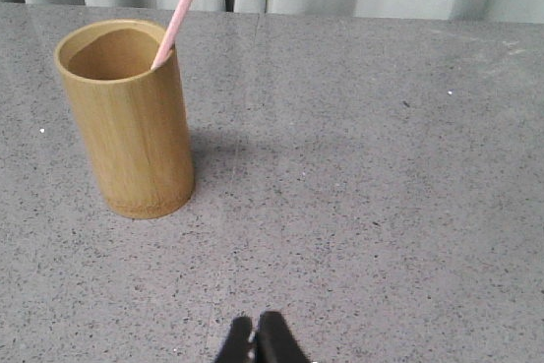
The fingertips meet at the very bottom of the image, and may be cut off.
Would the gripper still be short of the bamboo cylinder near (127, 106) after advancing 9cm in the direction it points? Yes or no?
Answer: yes
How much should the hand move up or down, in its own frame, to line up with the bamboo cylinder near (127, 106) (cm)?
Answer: up by 3.0cm
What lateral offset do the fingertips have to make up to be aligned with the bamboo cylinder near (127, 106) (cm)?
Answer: left by 8.5cm
